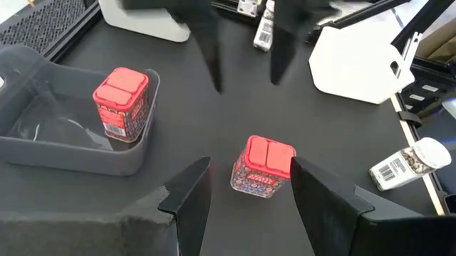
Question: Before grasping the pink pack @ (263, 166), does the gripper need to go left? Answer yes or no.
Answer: No.

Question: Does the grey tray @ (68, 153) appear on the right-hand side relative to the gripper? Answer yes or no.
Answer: No.

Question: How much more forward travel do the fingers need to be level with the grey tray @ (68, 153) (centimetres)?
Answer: Around 12.9 centimetres.

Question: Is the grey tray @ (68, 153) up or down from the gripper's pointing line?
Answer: Down.

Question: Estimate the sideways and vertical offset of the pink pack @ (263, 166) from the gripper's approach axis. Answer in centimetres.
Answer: 3.1 centimetres to the right and 8.1 centimetres down.

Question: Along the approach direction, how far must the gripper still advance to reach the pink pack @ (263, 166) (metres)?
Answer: Around 0.153 metres.

